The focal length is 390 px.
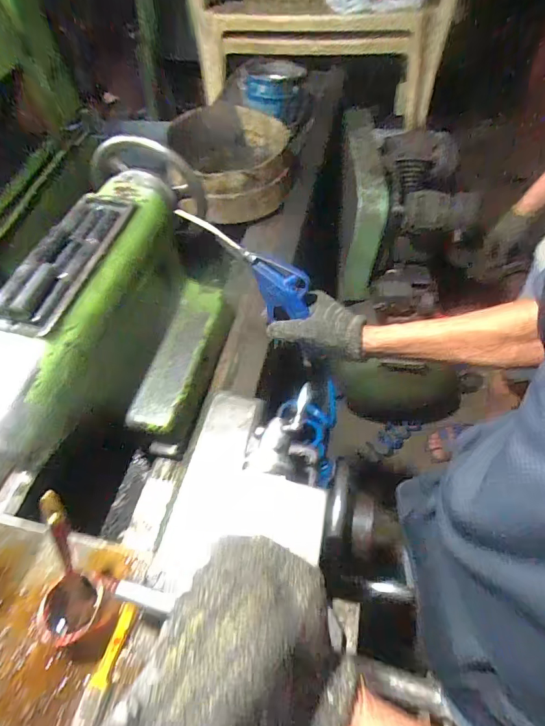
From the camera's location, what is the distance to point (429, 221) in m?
1.020

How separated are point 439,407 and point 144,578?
48.49 inches

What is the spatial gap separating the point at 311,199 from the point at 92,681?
1024 millimetres

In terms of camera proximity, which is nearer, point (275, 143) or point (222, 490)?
point (222, 490)

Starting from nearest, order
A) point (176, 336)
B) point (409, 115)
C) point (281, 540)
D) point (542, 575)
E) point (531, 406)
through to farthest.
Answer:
point (542, 575) < point (531, 406) < point (281, 540) < point (176, 336) < point (409, 115)

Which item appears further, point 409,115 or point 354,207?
point 409,115

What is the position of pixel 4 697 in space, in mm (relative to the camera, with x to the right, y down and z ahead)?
(-274, 342, 404)

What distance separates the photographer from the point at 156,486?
24.98 inches

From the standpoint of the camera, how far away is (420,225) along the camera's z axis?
1030mm

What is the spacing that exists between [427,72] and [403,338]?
1630 mm

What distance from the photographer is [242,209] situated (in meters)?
0.925

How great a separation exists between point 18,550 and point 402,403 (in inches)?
48.76

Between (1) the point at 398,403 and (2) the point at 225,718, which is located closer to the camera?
(2) the point at 225,718

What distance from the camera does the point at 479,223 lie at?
106.8 centimetres

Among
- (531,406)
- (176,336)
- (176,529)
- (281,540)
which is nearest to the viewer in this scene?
(531,406)

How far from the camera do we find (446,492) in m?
0.426

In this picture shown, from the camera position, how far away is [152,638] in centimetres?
41.2

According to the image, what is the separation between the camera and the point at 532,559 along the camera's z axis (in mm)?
278

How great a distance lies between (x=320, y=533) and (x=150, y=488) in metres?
0.320

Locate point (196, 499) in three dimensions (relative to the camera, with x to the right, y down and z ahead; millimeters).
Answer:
(-110, 196, 568)

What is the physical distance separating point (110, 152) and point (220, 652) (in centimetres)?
67.2

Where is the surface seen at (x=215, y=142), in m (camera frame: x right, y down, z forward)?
(-0.159, -0.617, 1.106)

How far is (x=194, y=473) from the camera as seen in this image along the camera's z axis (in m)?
0.583
